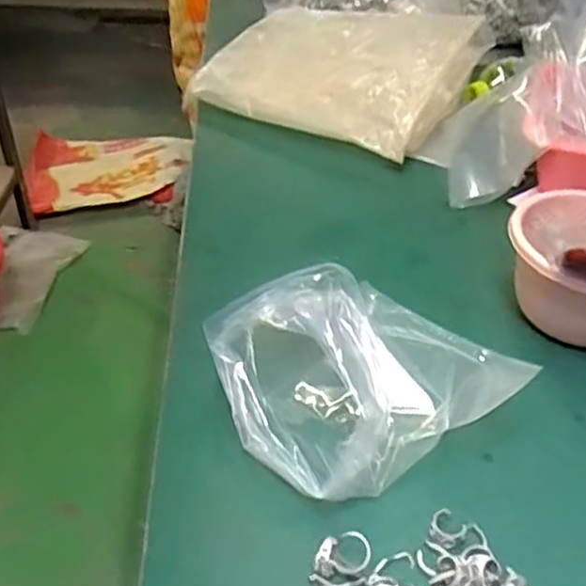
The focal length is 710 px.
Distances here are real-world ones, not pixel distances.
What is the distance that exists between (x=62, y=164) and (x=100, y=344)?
2.422ft

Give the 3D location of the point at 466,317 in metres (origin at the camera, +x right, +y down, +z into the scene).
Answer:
(0.155, 0.022, 0.634)

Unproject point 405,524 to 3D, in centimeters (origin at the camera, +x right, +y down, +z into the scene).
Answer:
(7.6, 15.7, 48.0)

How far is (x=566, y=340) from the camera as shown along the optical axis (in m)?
0.601

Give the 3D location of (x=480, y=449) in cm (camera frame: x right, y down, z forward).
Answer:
(13.6, 11.4, 51.5)

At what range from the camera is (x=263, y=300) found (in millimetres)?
521

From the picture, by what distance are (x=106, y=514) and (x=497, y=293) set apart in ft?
3.090

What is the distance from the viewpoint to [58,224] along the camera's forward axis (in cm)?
183.3

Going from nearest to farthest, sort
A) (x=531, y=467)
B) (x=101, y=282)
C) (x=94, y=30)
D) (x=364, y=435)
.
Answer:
(x=364, y=435), (x=531, y=467), (x=101, y=282), (x=94, y=30)

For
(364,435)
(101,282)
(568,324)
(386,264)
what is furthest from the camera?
(101,282)

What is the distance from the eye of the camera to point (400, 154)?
802 millimetres

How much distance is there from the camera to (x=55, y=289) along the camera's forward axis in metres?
1.651

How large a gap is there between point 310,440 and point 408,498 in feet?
0.256

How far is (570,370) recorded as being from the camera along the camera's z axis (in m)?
0.586

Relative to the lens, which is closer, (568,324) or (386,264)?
(568,324)

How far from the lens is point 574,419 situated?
54.0cm

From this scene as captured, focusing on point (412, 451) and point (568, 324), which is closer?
point (412, 451)

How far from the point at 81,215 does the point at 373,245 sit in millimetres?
1313

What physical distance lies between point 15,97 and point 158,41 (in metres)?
0.597

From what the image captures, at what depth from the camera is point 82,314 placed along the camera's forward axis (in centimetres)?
160.2

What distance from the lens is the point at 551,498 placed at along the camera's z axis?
49.6 centimetres

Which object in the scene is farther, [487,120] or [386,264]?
[487,120]

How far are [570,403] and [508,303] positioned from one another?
0.395ft
